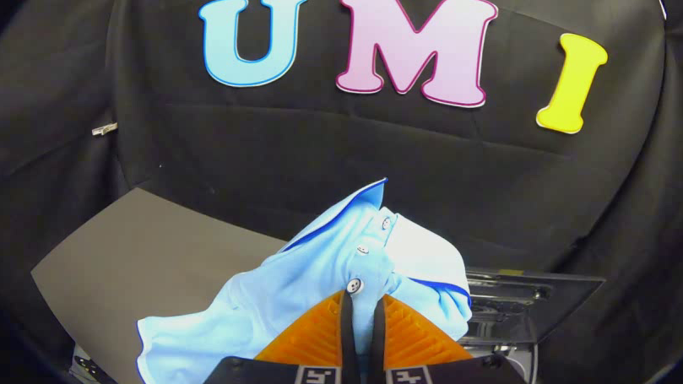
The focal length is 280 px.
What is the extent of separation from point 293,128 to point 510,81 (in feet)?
1.927

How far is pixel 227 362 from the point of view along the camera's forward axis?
0.226 feet

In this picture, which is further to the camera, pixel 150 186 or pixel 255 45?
pixel 150 186

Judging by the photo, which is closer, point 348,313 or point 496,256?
point 348,313

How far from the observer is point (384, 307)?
125mm

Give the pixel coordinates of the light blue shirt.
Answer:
[294, 294]

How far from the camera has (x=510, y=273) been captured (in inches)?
10.73

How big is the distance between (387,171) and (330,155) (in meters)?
0.168

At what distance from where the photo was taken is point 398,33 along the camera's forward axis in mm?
528

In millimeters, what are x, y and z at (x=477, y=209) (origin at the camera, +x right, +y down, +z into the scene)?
(404, 65, 757)

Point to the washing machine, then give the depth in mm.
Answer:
(517, 303), 290 mm

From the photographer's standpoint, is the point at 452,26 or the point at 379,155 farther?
the point at 379,155

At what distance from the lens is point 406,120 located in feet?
2.151

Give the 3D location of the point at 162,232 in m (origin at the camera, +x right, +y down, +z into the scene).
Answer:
(-0.287, 0.077, 0.371)

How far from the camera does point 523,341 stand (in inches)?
13.00

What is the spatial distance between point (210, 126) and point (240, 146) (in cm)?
13.0

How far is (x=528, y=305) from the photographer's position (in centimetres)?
28.8

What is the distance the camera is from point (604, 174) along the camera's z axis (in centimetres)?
56.8

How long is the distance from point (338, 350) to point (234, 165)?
34.30 inches
